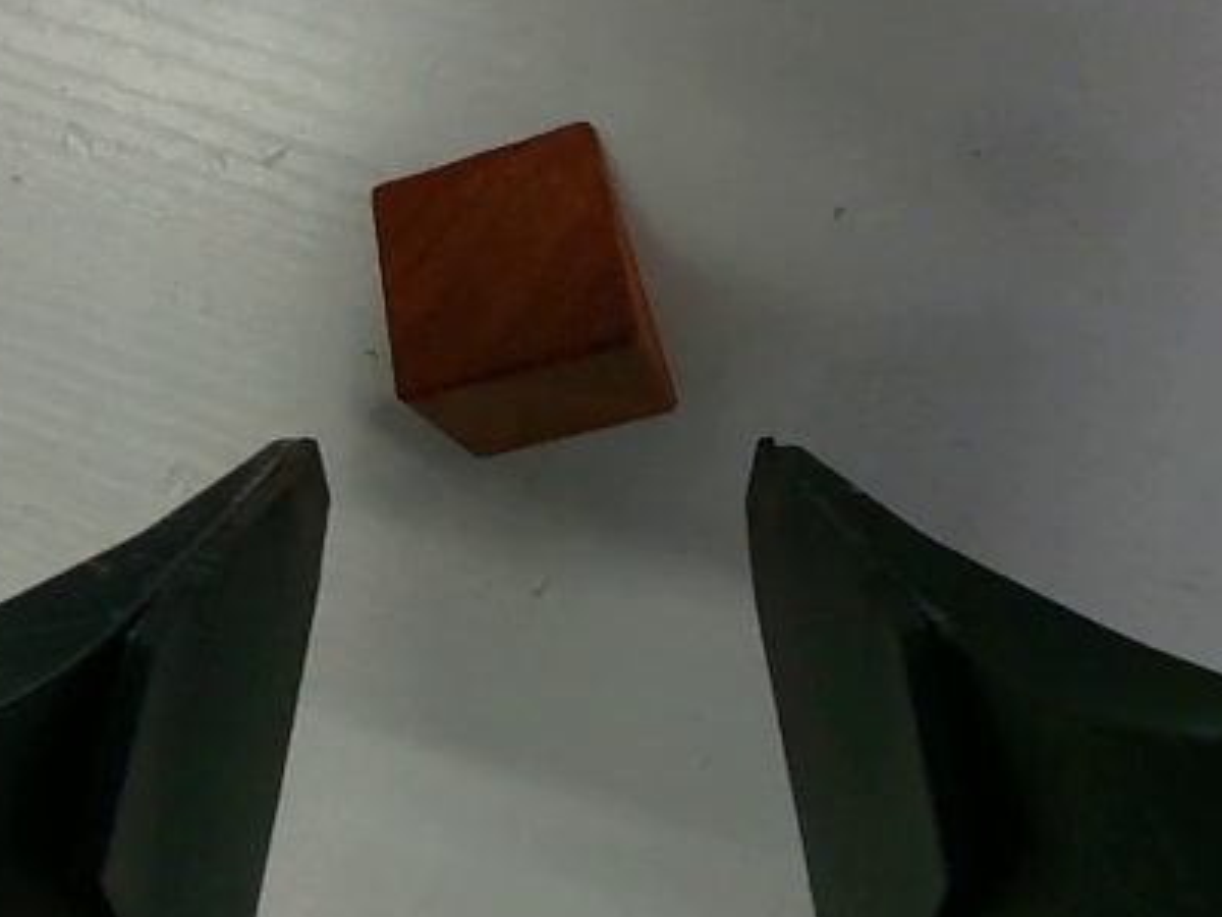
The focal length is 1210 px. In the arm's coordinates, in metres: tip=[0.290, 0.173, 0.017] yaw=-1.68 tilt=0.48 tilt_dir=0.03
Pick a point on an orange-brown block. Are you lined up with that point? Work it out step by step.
Orange-brown block: pixel (517, 307)
Going straight down, the gripper lands at: (535, 440)
Error right in the picture ~ -0.001 m
Error up in the picture ~ 0.022 m
Picture right, in the arm's axes = (cos(yaw), sin(yaw)) = (cos(-1.68), sin(-1.68)) = (-0.109, -0.994)
Picture up, in the arm's axes = (-sin(yaw), cos(yaw)) = (0.994, -0.109)
Move = error right * picture right + error up * picture up = -0.001 * (-0.109, -0.994) + 0.022 * (0.994, -0.109) = (0.022, -0.001) m
Goal = tip + move = (0.290, 0.173) + (0.022, -0.001) = (0.312, 0.172) m
Length of the move = sqrt(0.022**2 + (-0.001)**2) = 0.022 m
Lined up (within 0.02 m)? 0.022 >= 0.02, so no
